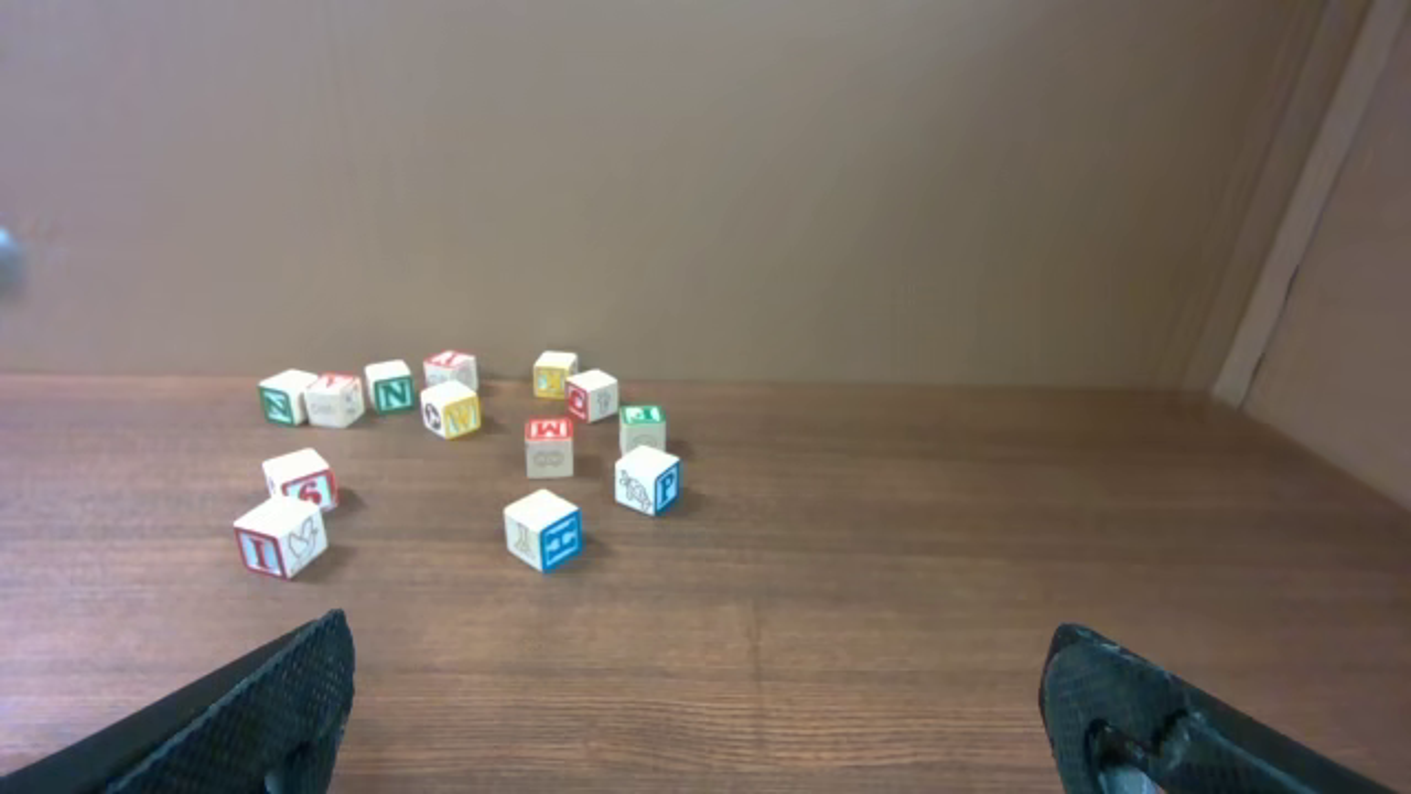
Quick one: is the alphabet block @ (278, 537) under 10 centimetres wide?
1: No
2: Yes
2
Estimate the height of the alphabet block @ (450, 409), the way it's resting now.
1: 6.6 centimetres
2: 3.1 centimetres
2
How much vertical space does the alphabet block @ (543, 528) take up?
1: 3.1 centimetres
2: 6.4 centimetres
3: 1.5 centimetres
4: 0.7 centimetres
1
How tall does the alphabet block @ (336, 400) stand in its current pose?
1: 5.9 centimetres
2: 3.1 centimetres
2
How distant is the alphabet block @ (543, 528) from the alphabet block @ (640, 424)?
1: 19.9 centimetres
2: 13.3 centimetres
2
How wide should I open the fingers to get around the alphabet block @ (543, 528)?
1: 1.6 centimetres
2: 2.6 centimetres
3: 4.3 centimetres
3
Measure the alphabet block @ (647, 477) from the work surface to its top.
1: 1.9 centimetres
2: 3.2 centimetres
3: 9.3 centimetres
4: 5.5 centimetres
2
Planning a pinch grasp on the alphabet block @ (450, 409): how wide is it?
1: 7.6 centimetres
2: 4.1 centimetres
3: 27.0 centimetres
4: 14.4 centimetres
2
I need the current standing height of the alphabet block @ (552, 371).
3.0 centimetres.
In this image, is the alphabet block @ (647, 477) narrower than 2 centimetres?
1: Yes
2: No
2
